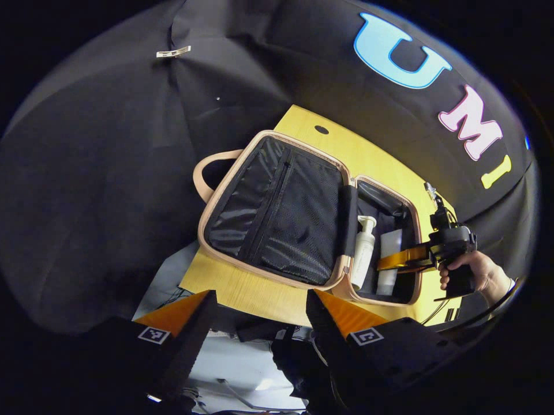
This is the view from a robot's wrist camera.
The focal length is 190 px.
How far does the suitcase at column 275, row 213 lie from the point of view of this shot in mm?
Roughly 308mm

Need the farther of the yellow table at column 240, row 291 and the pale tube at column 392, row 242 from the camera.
The pale tube

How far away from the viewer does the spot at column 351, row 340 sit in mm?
Roughly 62mm

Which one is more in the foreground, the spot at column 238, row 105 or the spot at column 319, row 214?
The spot at column 319, row 214

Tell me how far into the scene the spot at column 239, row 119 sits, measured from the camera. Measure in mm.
Roughly 676mm

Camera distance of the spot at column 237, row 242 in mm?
Roughly 265mm

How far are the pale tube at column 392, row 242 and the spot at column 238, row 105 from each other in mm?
Roughly 727mm

